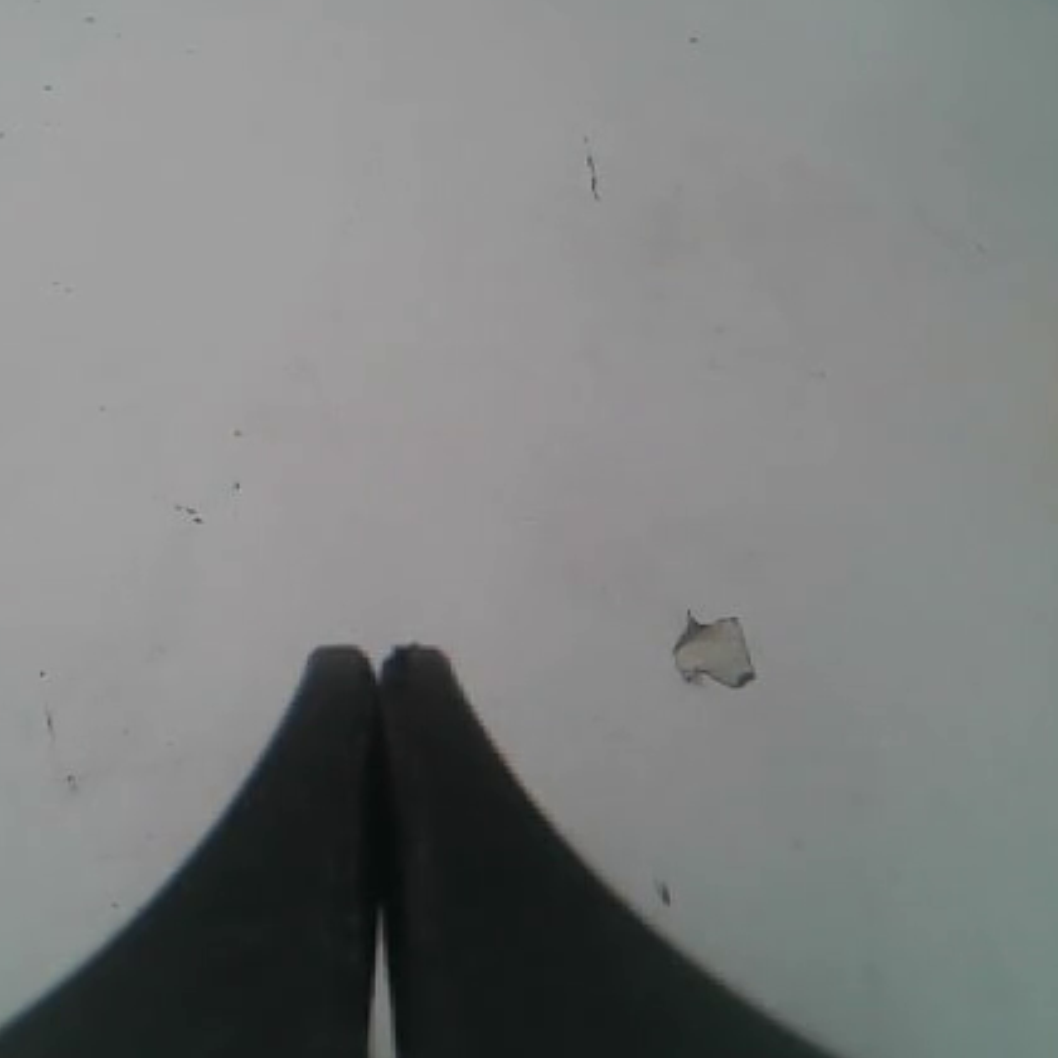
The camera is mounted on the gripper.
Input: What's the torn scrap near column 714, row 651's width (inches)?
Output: around 0.8 inches
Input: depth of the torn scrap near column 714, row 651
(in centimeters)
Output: around 30.6 centimeters
